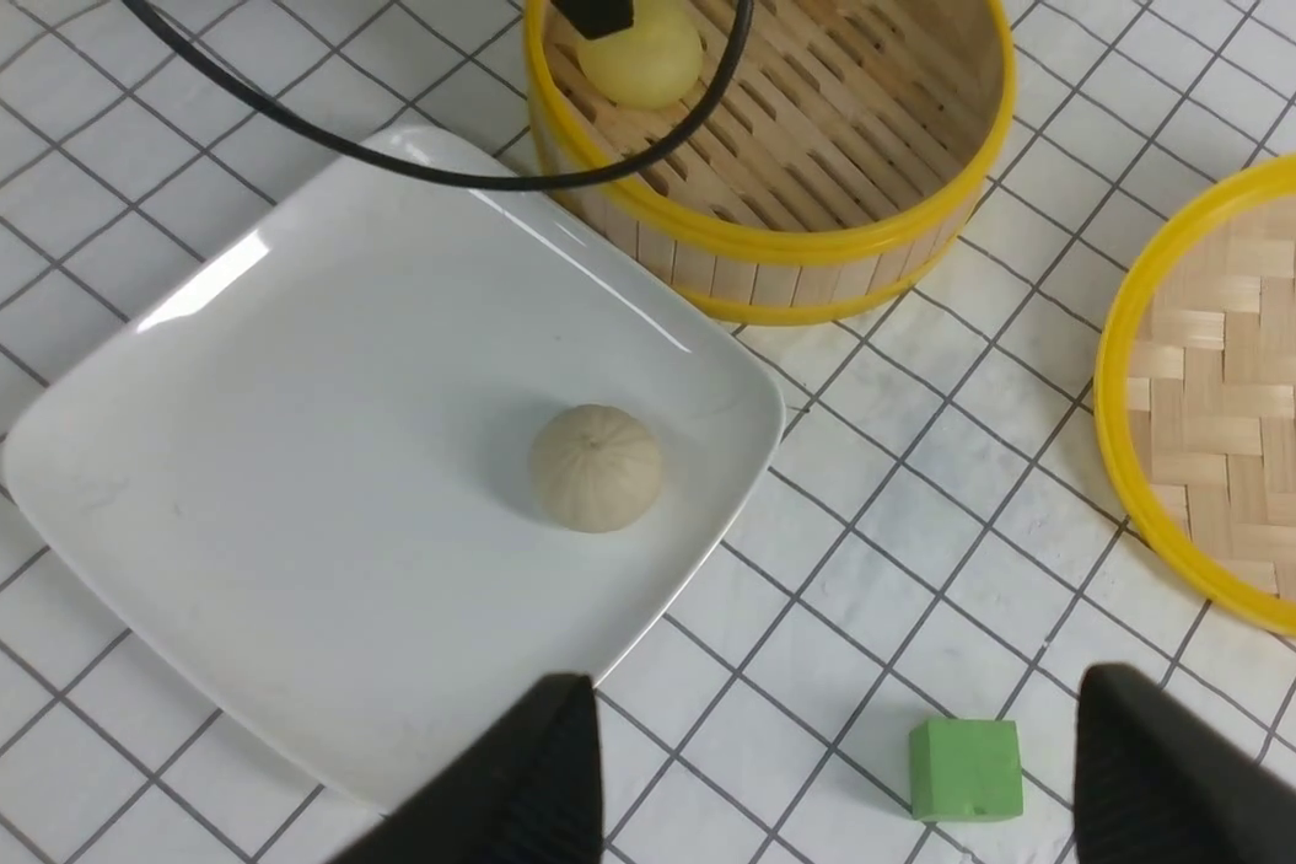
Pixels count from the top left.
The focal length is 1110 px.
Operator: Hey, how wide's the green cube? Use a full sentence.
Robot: A grasp on the green cube requires a jaw opening of about 4.1 cm.
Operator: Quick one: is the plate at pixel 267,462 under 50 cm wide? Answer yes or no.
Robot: yes
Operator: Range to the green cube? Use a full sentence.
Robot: The green cube sits 41.0 cm from the camera.
